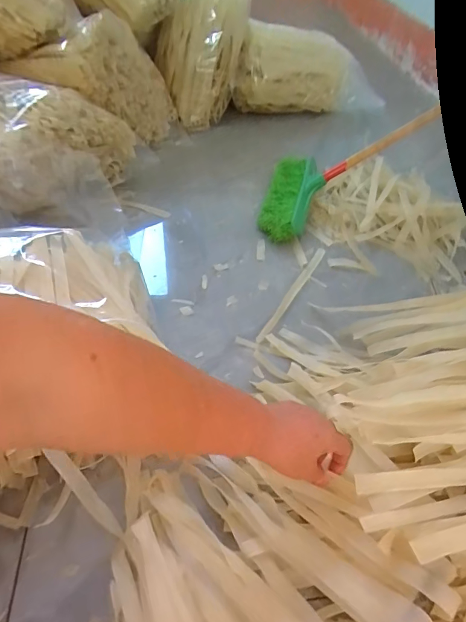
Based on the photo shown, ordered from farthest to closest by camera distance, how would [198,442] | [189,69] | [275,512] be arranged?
[189,69], [275,512], [198,442]

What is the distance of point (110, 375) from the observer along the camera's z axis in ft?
0.794

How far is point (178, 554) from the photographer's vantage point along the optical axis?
1.343 ft

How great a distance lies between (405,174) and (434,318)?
0.562m

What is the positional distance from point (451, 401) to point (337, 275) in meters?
0.380

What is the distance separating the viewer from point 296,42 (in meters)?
1.160

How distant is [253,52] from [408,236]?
2.343ft

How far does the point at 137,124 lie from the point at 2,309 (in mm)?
910

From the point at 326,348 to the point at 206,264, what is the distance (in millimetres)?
284

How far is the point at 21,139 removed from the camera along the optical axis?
2.294 feet

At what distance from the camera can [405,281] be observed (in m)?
0.784

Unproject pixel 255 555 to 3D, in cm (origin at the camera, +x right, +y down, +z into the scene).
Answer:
(2.3, 25.6, 41.9)

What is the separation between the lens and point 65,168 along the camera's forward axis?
0.790 m

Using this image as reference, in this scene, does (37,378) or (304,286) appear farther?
(304,286)

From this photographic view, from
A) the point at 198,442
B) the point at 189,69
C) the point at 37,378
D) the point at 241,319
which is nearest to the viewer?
the point at 37,378

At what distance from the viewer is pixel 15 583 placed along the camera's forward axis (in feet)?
1.373

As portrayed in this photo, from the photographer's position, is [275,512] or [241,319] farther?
[241,319]

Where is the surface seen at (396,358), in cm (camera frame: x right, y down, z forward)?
(22.4, 6.5, 54.6)

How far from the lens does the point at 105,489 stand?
1.642ft

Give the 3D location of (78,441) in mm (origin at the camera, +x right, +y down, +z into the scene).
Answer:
(-98, 82, 253)

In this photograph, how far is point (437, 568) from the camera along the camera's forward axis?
33.8cm

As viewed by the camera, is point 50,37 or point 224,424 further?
point 50,37

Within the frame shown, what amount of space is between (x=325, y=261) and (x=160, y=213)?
37.0 centimetres
